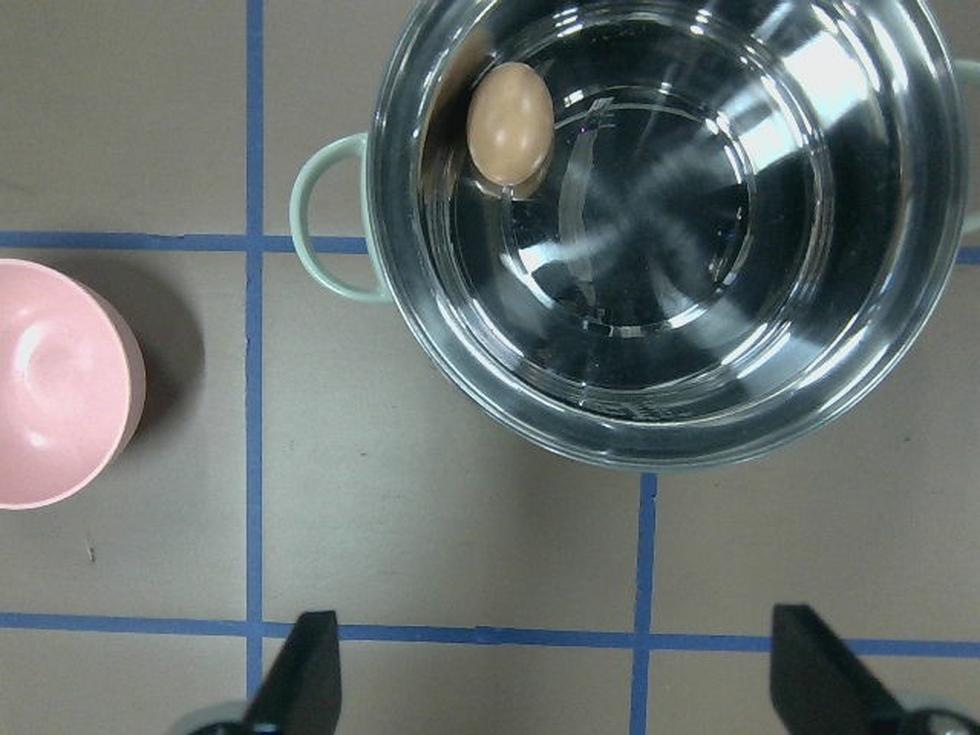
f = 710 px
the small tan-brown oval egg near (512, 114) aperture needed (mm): 42
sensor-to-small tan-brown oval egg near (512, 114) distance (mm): 335
